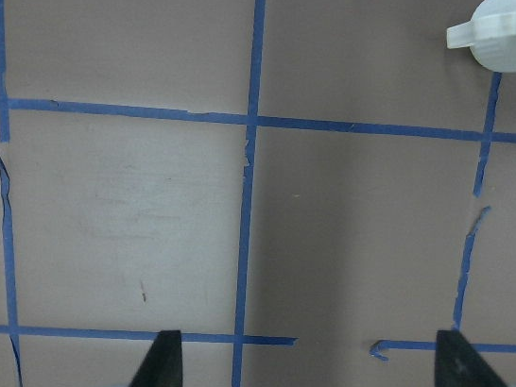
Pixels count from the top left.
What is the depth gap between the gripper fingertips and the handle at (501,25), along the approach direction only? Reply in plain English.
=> Only counting the approach direction, the handle at (501,25) is forward of the fingertip plane by 0.207 metres.
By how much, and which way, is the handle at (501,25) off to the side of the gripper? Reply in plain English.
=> The side-to-side move that centers the gripper on the handle at (501,25) is 0.167 metres to the right.
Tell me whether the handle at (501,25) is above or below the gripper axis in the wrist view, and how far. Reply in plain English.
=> In the gripper's frame, the handle at (501,25) sits relative to its pointing line, up or down, at 0.164 metres up.
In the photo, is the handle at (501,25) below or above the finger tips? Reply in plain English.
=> The handle at (501,25) appears above the finger tips in the photo.
